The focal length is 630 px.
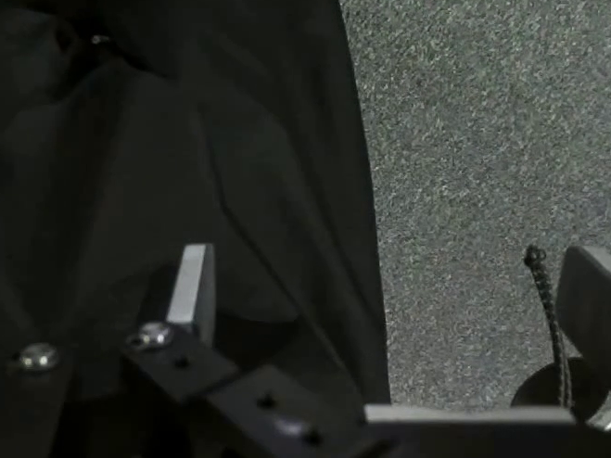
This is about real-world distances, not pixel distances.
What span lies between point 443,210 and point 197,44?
1.314m

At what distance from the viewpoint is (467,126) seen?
1.574 m

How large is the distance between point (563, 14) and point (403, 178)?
20.53 inches

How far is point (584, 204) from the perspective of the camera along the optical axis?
1.784 m

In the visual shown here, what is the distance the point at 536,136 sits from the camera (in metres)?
1.633

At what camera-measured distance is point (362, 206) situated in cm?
53.5

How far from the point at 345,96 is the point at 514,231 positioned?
1.235 meters

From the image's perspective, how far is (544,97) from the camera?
158.1cm

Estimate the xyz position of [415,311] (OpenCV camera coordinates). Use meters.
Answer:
(0.311, 0.234, 1.845)

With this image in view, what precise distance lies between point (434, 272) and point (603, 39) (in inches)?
28.11

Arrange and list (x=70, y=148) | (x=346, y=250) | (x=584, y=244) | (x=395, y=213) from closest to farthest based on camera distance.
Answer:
(x=70, y=148) → (x=346, y=250) → (x=395, y=213) → (x=584, y=244)

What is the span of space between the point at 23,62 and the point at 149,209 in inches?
8.53

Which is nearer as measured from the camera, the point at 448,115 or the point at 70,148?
the point at 70,148

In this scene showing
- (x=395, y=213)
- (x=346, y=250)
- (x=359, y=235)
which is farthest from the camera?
(x=395, y=213)

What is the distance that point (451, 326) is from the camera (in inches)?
75.01

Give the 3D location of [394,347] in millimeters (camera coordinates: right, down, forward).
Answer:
(256, 342, 1894)

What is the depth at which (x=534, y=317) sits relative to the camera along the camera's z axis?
1965 millimetres

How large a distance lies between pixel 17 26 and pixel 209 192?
26.7 cm

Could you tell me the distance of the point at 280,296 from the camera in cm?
36.2

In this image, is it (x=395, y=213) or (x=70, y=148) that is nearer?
(x=70, y=148)

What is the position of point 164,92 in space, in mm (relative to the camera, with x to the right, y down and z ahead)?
(-86, -84, 379)

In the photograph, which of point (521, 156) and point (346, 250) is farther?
point (521, 156)

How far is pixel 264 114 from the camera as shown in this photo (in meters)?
0.456
